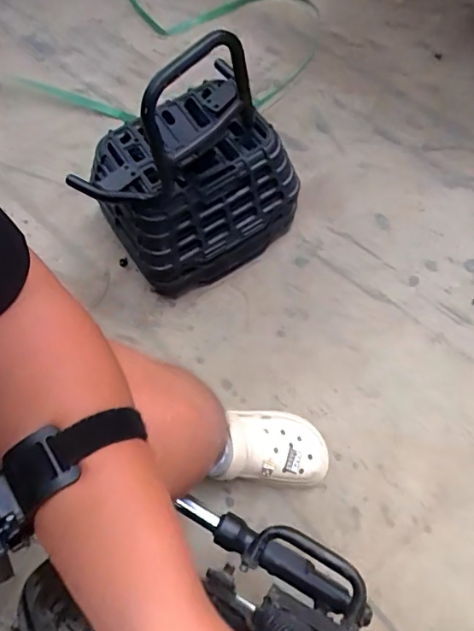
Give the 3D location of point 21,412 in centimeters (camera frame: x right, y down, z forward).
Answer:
(-13.3, 6.0, 30.8)

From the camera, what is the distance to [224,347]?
0.928 meters

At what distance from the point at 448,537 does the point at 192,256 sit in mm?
618

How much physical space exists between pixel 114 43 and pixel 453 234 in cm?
84.3

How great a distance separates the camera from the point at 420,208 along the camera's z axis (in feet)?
3.375

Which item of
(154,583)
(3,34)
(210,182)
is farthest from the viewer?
(3,34)

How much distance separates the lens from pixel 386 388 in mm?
894

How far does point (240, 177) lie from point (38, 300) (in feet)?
1.726

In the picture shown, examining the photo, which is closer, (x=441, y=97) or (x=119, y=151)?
(x=119, y=151)

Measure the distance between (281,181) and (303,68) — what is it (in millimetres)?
399

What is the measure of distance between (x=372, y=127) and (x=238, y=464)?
0.755 m

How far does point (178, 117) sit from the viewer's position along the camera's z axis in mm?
827

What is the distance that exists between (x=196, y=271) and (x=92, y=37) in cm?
63.5

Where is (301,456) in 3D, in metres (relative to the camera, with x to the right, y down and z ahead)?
(0.103, 0.223, 0.800)

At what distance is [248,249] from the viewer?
0.924m

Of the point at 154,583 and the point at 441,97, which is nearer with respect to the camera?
the point at 154,583

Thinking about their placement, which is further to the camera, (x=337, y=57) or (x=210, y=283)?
(x=337, y=57)

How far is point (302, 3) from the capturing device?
3.583 ft

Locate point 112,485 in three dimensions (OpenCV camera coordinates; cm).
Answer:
(-6.8, 9.3, 27.3)

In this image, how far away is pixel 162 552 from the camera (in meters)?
0.261

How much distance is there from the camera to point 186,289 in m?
0.933

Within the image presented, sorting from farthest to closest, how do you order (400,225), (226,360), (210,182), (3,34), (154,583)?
(3,34), (400,225), (226,360), (210,182), (154,583)

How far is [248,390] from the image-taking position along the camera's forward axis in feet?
2.921
